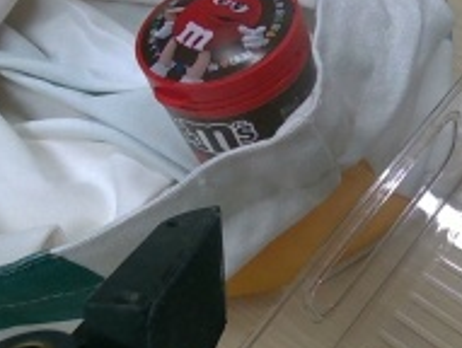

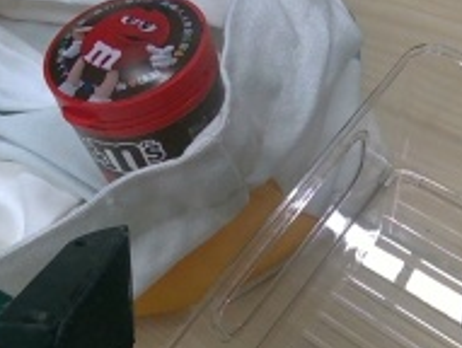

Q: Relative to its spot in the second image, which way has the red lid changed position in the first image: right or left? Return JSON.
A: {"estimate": "right"}
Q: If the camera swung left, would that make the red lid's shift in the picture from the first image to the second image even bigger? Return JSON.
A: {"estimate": "no"}
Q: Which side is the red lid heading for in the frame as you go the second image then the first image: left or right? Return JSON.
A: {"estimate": "right"}
